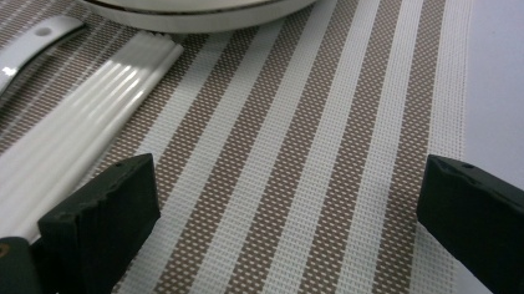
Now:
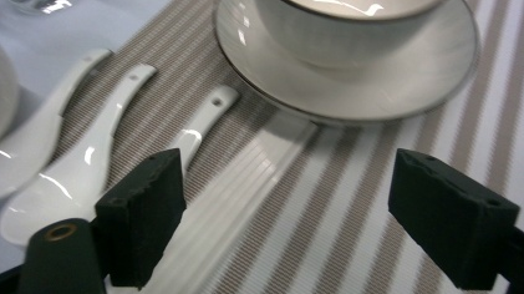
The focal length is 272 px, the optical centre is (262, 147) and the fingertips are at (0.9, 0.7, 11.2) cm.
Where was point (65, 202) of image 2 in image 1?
out of view
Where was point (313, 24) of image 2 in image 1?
out of view
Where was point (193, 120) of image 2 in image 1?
[4, 54]
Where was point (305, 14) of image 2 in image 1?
out of view
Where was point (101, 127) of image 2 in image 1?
out of view
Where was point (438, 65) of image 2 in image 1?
out of view
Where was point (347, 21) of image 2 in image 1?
out of view
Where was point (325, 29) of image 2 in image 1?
out of view
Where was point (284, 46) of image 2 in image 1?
out of view
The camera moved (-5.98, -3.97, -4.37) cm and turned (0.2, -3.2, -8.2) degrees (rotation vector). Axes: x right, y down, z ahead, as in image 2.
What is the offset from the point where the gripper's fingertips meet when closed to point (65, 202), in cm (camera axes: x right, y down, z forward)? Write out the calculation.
In image 1: out of view, so can't triangulate
Estimated depth ≈ 15.0 cm
Right of the camera ≈ -11.0 cm
Down from the camera ≈ 3.1 cm
Offset = (right, down, depth) - fingertips = (-11.0, 3.1, 15.0) - (0.9, 0.7, 11.2) = (-11.9, 2.4, 3.8) cm
Between the fingers? no
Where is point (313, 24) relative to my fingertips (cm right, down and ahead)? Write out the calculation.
In image 1: out of view, so can't triangulate
Estimated depth ≈ 13.3 cm
Right of the camera = (x - centre x) × depth / focal length = (313 - 262) × 13.3 / 272 = 2.5 cm
Down from the camera = (y - centre y) × depth / focal length = (24 - 147) × 13.3 / 272 = -6.0 cm
Offset = (right, down, depth) - fingertips = (2.5, -6.0, 13.3) - (0.9, 0.7, 11.2) = (1.6, -6.7, 2.1) cm
Between the fingers? no
